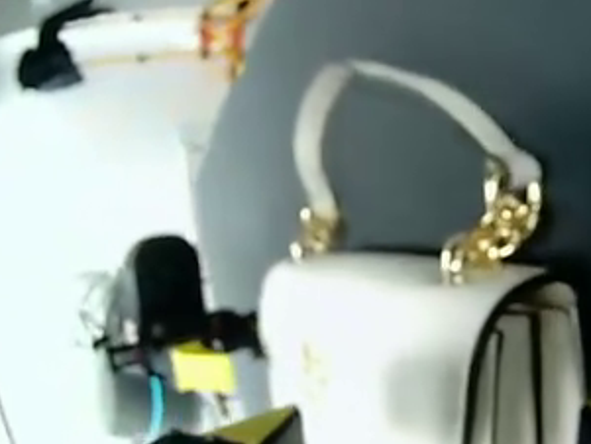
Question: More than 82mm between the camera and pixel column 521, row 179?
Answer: Yes.

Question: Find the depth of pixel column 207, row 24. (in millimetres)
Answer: 3014mm.

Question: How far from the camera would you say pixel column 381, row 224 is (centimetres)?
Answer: 21.6cm.

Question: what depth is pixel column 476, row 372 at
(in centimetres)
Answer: 9.2cm.

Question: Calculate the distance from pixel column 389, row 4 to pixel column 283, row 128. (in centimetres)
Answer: 16.9cm.

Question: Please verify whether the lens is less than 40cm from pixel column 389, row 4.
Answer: Yes.

